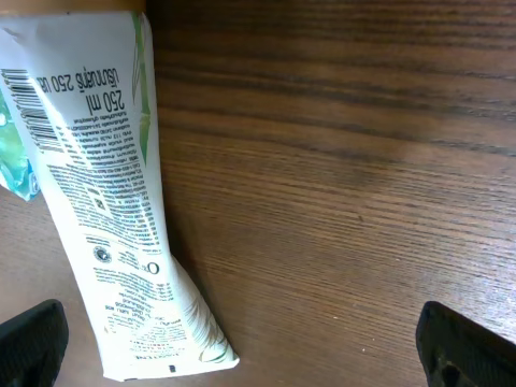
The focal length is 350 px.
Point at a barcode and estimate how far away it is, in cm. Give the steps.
Pixel: (17, 80)
Edge pixels: (13, 70), (50, 151)
Apparent span = √((50 - 13)² + (151 - 70)²) = 89 px
True span ≈ 2.5 cm
Distance = focal length × true span / apparent span = 350 × 2.5 / 89 = 9.8 cm
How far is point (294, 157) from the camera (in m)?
0.12
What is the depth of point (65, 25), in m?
0.09
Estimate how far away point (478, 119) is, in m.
0.10
